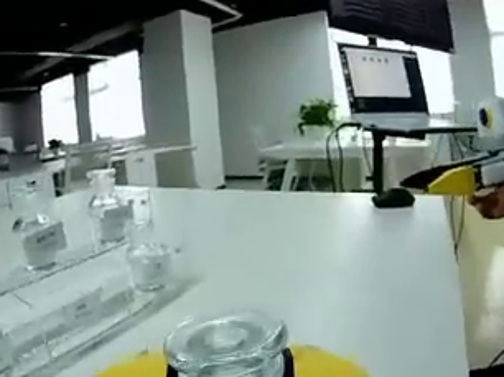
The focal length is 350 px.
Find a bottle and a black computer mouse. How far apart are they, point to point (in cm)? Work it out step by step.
Bottle: at (109, 211), depth ≈ 40.6 cm
Black computer mouse: at (399, 198), depth ≈ 69.2 cm
Difference across the image ≈ 51.5 cm
Depth difference = 69.2 - 40.6 = 28.6 cm
Straight-line distance = sqrt(difference across the image^2 + depth difference^2) = sqrt(51.5^2 + 28.6^2) = 58.9 cm
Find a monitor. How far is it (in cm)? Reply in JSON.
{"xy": [384, 76], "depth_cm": 98.0}
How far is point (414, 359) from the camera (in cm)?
23.6
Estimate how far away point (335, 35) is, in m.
4.600
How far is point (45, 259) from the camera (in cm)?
32.2
